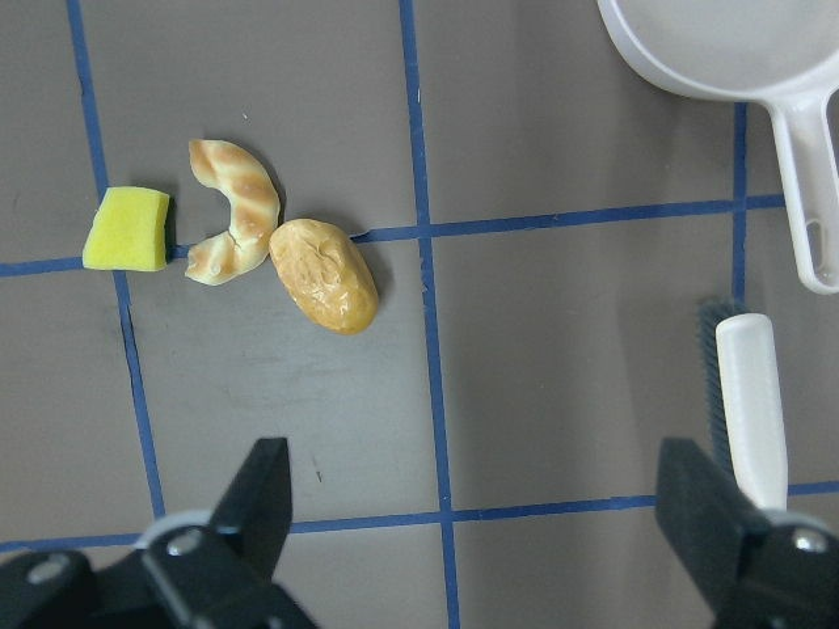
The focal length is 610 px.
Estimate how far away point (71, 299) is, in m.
0.474
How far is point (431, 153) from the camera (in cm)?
46.1
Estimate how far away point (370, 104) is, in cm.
45.7
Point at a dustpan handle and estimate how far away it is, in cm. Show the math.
Position in the image: (800, 118)
Opposite edges: (798, 99), (819, 292)
Apparent size = √((819 - 798)² + (292 - 99)²) = 194 px
Real size ≈ 14.2 cm
Depth = focal length × real size / apparent size = 610 × 14.2 / 194 = 44.6 cm
